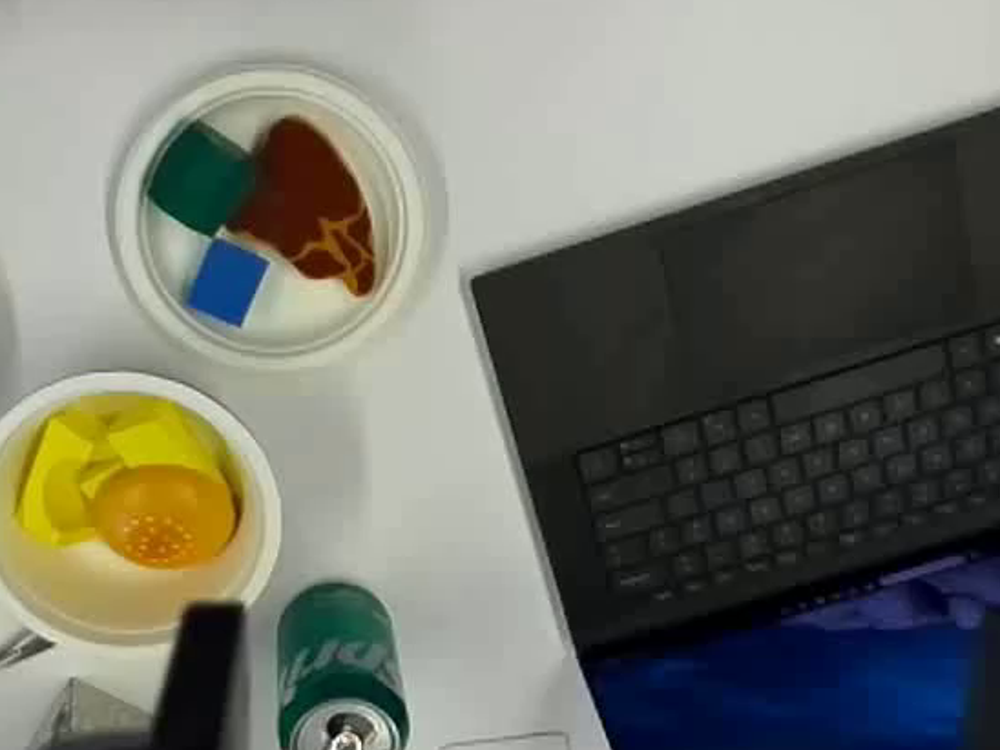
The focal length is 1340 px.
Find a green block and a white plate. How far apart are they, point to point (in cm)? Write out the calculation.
Green block: pixel (199, 177), depth: about 64.2 cm
White plate: pixel (307, 325), depth: about 69.8 cm
Difference across the image: about 8.1 cm
Depth difference = 69.8 - 64.2 = 5.6 cm
Total distance = sqrt(difference across the image^2 + depth difference^2) = sqrt(8.1^2 + 5.6^2) = 9.8 cm
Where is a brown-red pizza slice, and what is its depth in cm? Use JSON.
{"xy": [307, 196], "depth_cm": 66.6}
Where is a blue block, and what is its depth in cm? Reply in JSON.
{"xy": [227, 281], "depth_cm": 66.9}
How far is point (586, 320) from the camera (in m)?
0.70
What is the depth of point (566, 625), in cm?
77.6
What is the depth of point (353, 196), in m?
0.67
